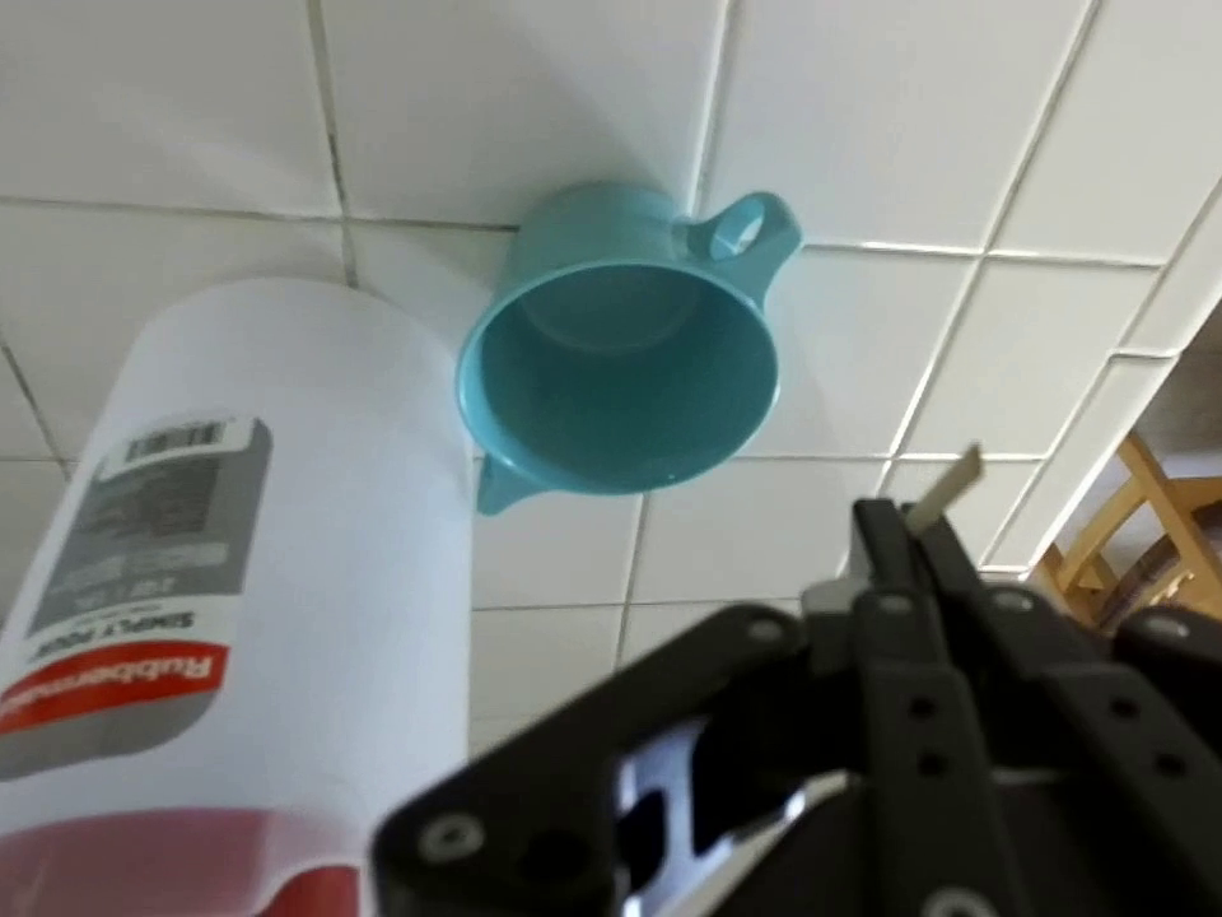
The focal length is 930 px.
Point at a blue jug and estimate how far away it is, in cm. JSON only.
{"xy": [616, 373], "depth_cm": 32.8}
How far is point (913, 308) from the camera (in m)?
0.359
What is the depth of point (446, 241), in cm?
30.8
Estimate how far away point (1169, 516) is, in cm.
140.2
